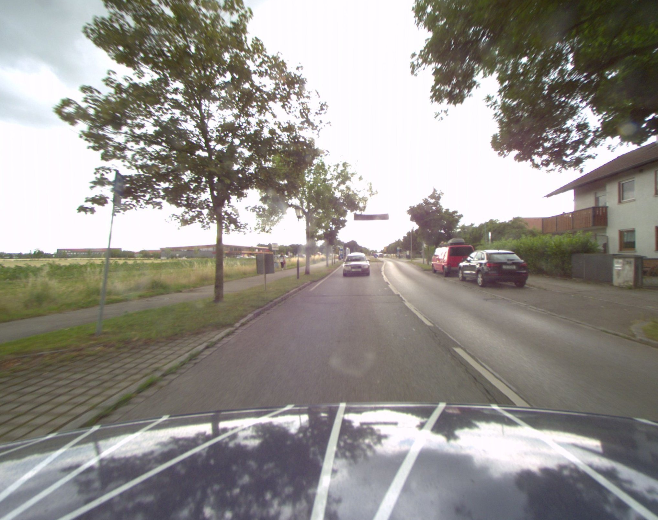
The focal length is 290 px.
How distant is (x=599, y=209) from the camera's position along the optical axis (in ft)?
55.1

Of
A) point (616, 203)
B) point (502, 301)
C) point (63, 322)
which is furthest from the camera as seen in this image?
point (616, 203)

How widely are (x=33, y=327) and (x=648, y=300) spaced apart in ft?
55.8

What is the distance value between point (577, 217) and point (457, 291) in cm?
1317

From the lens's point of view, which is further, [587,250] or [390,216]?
[390,216]

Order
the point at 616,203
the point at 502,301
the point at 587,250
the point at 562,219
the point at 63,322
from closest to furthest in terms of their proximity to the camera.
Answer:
the point at 63,322 < the point at 502,301 < the point at 587,250 < the point at 616,203 < the point at 562,219

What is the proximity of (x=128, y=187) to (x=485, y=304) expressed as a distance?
10325mm

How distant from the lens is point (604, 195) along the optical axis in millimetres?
17890

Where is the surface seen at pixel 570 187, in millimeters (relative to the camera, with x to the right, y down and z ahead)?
(16841, -5027, 19654)

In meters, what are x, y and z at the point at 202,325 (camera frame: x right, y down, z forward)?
(-2.74, 1.42, 6.59)

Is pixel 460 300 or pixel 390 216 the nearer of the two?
pixel 460 300

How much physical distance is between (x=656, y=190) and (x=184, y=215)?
69.9ft

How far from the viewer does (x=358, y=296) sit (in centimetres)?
1099

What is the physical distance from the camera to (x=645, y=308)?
7.74 m

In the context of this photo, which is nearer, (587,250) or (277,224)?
(587,250)

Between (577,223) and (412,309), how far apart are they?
17.5 metres

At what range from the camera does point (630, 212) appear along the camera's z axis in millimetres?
15244

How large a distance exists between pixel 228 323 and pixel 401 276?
14.3 m

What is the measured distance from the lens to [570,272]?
13740 mm

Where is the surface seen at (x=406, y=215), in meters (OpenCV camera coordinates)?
(7.03, -3.97, 26.32)

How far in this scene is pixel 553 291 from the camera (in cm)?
1164

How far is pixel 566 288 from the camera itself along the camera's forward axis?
12175mm

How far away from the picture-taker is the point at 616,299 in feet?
30.5
